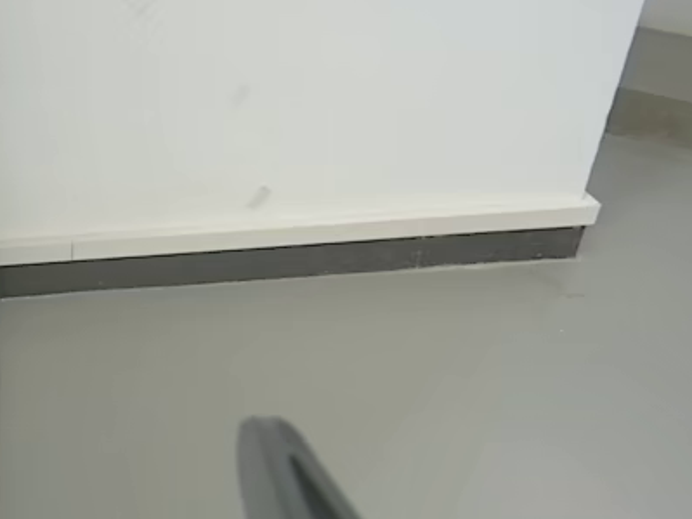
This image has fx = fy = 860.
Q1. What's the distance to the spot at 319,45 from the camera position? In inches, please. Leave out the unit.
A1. 36

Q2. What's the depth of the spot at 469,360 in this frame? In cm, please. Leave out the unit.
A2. 95

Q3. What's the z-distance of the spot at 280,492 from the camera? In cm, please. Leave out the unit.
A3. 10

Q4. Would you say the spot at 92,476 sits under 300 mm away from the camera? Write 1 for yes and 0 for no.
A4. 0

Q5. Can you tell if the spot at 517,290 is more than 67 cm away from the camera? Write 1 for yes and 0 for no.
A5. 1

